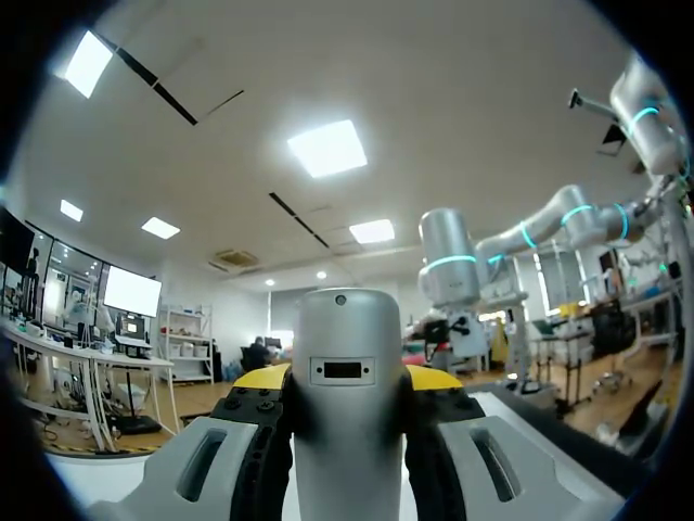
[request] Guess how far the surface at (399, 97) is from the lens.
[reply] Approximately 1.4 m
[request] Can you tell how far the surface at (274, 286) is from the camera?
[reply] Approximately 5.5 m
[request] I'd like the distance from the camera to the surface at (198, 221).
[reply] Approximately 2.8 m
